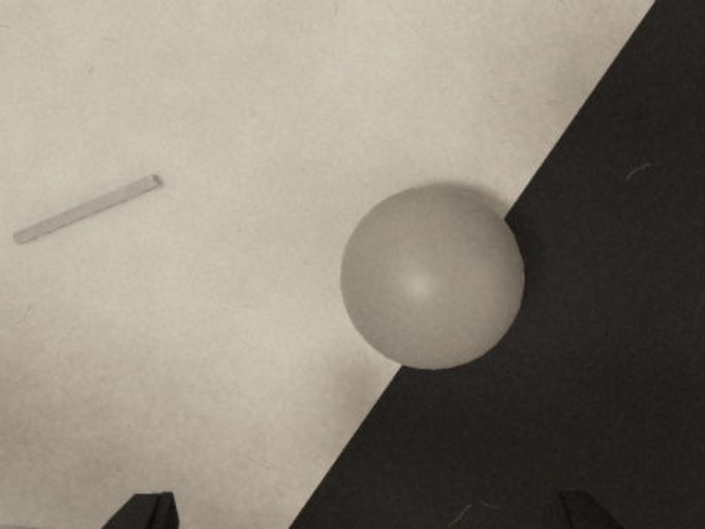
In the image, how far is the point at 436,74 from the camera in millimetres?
163

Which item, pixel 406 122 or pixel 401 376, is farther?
pixel 401 376

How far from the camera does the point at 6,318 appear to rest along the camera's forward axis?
0.202 meters

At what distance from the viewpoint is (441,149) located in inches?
6.78

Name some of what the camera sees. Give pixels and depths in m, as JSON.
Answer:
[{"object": "ball", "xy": [432, 278], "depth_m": 0.144}]

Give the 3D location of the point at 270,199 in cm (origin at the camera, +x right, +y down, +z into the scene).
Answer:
(-2.1, -1.7, 18.1)

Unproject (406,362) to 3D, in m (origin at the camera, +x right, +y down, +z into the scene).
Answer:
(0.012, 0.022, 0.158)

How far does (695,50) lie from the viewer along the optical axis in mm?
161

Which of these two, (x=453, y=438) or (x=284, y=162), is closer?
(x=284, y=162)

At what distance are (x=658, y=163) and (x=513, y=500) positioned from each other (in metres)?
0.124

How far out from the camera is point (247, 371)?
0.687 feet

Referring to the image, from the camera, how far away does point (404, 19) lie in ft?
0.515

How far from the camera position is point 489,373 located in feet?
0.692

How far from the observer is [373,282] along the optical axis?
150 millimetres

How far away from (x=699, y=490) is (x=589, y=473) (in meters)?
0.038

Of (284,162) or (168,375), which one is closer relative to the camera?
(284,162)

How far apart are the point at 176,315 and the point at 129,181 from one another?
4.2 centimetres

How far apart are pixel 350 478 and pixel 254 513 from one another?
0.036 metres
